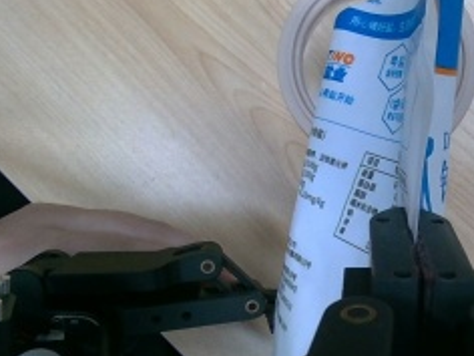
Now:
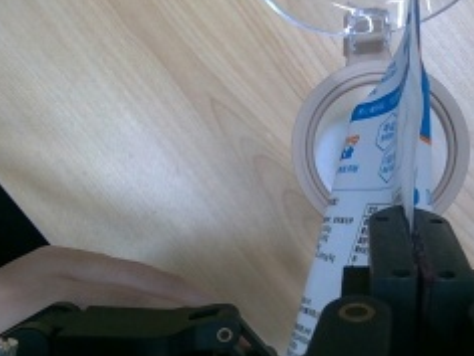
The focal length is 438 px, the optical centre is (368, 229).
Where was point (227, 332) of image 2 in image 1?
[210, 264]
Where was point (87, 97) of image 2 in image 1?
[74, 68]
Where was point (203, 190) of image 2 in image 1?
[203, 153]
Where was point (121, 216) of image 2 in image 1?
[122, 189]
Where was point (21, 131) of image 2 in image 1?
[12, 111]
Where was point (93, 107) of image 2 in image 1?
[81, 78]
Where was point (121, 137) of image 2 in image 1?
[113, 107]
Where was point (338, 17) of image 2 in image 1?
out of view
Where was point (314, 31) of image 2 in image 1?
out of view
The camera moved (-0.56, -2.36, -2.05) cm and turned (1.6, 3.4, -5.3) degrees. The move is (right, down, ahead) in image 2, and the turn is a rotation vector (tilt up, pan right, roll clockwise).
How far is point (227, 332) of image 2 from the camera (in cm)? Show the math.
Match in image 1: (210, 264)
Lens distortion: small
With the camera's turn undone = (210, 264) rotated by (-1.6, -3.4, 5.3) degrees = (176, 261)
Disparity in y = 261 - 332 = -71 px
Pixels from centre = 261 - 229 = 32 px
Depth = (focal length × move down - pixels from centre × move ahead) / disparity = (438 × (-2.36) - 32 × (-2.05)) / (-71) = (-1033.68 - (-65.6)) / (-71) = -968.08 / (-71) = 13.6 cm
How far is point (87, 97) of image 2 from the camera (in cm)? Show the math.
Match in image 1: (74, 68)
Lens distortion: small
With the camera's turn undone = (74, 68) rotated by (-1.6, -3.4, 5.3) degrees = (55, 47)
Disparity in y = 47 - 97 = -50 px
Pixels from centre = 47 - 229 = -182 px
Depth = (focal length × move down - pixels from centre × move ahead) / disparity = (438 × (-2.36) - (-182) × (-2.05)) / (-50) = (-1033.68 - 373.1) / (-50) = -1406.78 / (-50) = 28.1 cm
